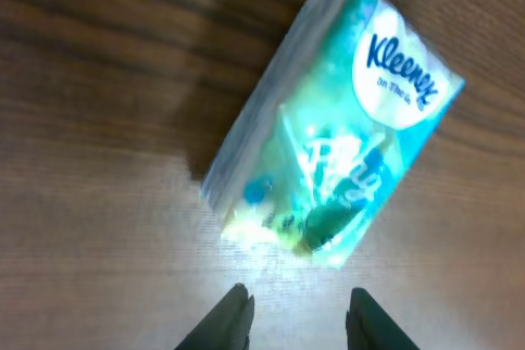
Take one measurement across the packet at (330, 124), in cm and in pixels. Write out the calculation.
True size: about 7.3 cm
Edge pixels: (254, 242), (401, 17)
Size in pixels = sqrt((401 - 254)^2 + (242 - 17)^2) = 269 px
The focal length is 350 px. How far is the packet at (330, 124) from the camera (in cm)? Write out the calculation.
Distance = focal length * true size / size in pixels = 350 * 7.3 / 269 = 9.5 cm
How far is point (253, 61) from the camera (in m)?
0.11
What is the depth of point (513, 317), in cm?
29.6
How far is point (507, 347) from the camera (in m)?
0.32
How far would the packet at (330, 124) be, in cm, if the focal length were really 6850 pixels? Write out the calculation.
Distance = focal length * true size / size in pixels = 6850 * 7.3 / 269 = 185.9 cm
